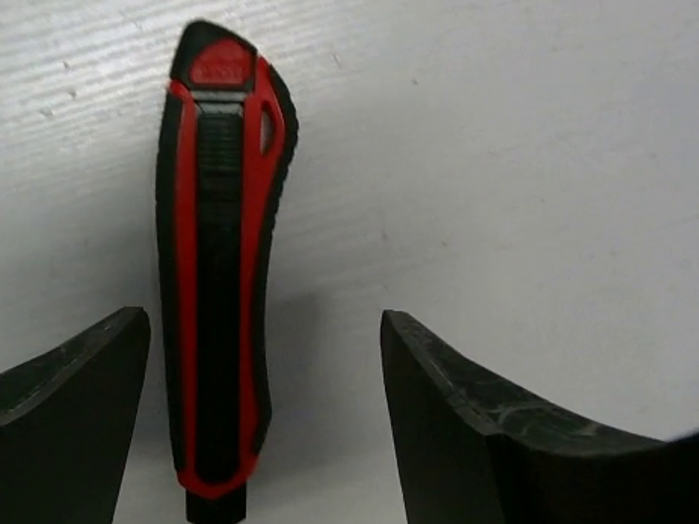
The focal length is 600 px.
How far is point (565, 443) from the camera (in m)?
0.067
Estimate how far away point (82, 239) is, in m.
0.183
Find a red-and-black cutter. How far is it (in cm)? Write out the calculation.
Pixel: (222, 283)
Endpoints: (192, 521), (237, 35)
Apparent size = sqrt((237 - 192)**2 + (521 - 35)**2) = 488 px
Real size ~ 15.4 cm
Depth = focal length * real size / apparent size = 600 * 15.4 / 488 = 18.9 cm
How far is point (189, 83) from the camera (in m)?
0.163
